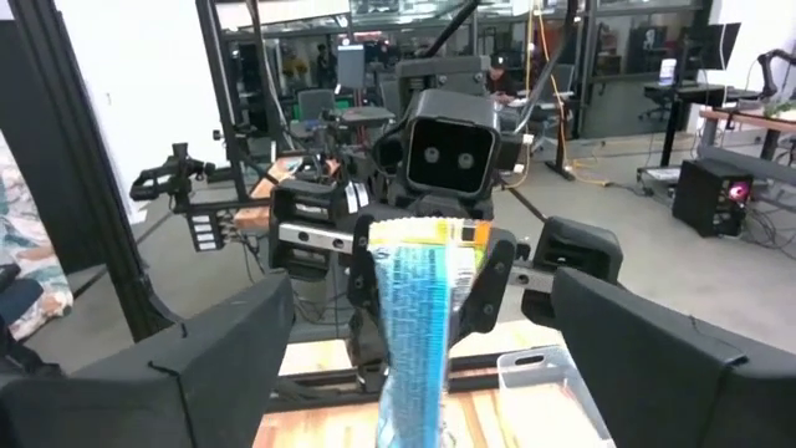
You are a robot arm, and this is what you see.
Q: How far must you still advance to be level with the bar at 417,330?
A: Roughly 1.1 cm ahead of the tips.
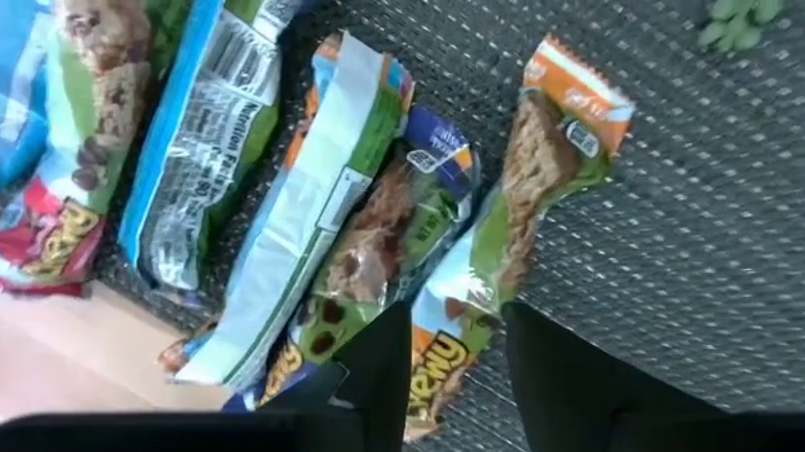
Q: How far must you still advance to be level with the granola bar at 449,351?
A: Roughly 2.0 cm ahead of the tips.
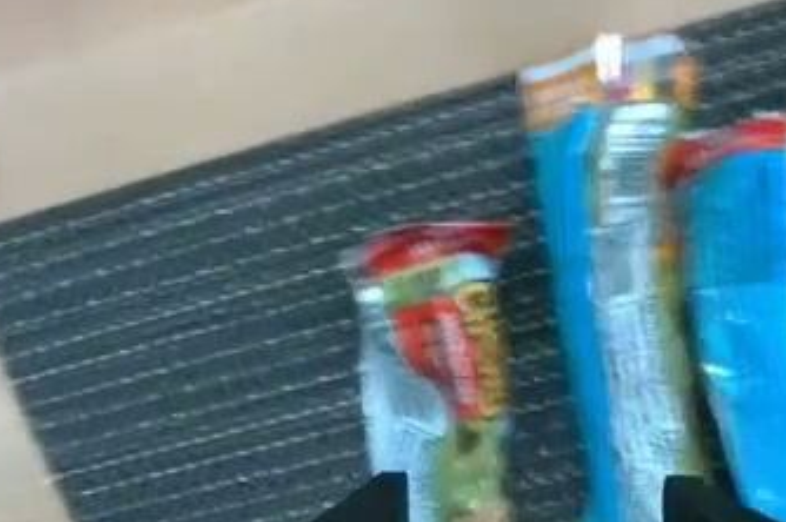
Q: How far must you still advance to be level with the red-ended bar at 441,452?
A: Roughly 7.6 cm ahead of the tips.
